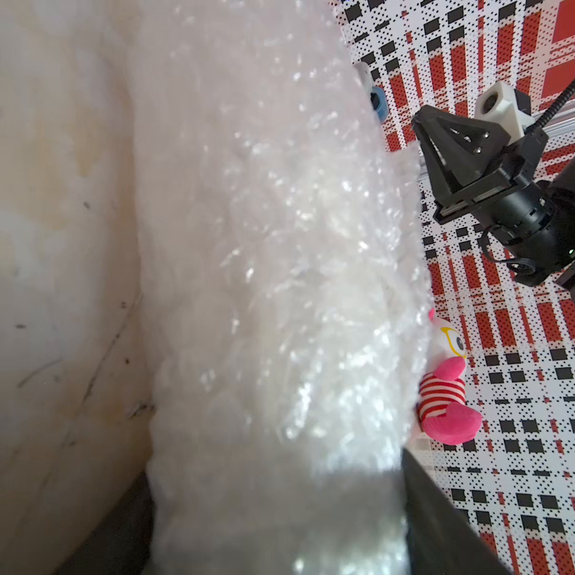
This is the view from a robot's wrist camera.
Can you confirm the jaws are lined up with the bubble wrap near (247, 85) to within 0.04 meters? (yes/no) no
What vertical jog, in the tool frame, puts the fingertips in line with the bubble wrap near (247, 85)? up by 0.092 meters
